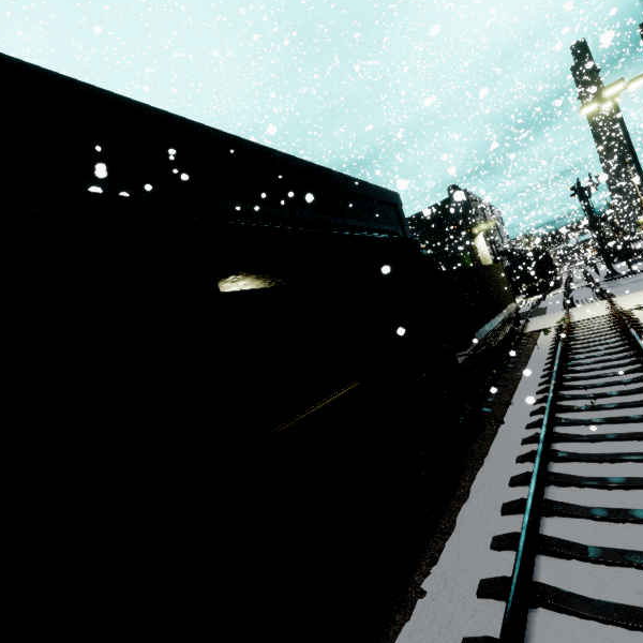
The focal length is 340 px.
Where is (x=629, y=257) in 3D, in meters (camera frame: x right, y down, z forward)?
(28.67, -5.95, 31.71)

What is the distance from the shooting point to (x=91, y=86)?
846 centimetres

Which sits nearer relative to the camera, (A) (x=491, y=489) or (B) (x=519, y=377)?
(A) (x=491, y=489)

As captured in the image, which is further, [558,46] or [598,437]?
[558,46]

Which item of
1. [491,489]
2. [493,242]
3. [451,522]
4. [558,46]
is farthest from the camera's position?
[493,242]

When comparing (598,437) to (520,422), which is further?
(520,422)

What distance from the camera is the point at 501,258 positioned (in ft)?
158

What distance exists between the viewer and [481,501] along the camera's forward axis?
5.65 m

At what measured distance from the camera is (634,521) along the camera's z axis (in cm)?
412

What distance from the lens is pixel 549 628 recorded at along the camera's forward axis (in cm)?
324

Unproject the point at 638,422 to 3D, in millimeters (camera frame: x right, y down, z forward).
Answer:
(5867, 1869, 6325)

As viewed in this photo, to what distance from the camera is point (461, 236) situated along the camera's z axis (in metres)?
43.3

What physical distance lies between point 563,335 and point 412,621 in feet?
43.4

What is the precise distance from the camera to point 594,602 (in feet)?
10.9

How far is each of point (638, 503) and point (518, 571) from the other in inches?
86.1

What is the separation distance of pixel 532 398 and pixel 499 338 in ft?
28.5

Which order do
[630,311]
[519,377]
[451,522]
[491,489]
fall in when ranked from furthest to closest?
[630,311] → [519,377] → [491,489] → [451,522]

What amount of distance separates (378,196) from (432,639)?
20.2m

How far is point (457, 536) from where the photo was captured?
5066 mm

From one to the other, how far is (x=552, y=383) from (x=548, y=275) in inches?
1474

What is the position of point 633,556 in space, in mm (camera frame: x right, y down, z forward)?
(3336, 2505, 3651)

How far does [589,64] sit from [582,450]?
21.2ft

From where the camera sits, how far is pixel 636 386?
7.87 metres
